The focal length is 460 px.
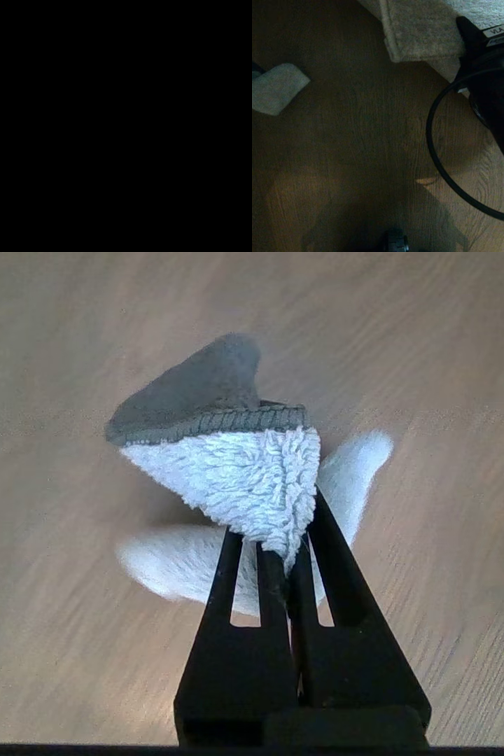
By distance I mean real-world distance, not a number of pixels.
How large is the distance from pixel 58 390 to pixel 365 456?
0.662 feet

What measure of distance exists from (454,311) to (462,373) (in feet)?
0.128

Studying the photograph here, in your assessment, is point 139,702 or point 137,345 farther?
point 139,702

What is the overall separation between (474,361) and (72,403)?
0.859 feet

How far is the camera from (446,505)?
0.317 meters

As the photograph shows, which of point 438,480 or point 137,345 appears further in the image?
point 438,480

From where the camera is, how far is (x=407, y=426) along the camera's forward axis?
0.309m

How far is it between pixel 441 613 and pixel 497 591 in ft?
0.142

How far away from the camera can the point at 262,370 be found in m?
0.295

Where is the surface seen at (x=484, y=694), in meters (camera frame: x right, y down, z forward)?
(0.173, 0.142, 0.341)

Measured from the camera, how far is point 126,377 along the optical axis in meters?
0.286

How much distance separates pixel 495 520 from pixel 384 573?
85 millimetres

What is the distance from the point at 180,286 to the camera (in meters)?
0.281

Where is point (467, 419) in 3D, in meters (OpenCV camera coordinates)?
(0.144, -0.056, 0.310)

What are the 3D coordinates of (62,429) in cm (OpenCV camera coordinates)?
(-12.0, -4.7, 28.6)

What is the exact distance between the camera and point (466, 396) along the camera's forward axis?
0.309 metres

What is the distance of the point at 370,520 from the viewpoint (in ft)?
1.039

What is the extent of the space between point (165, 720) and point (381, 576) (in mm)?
186

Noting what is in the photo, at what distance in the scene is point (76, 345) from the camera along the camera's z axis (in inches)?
11.01

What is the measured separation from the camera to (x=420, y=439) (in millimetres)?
310
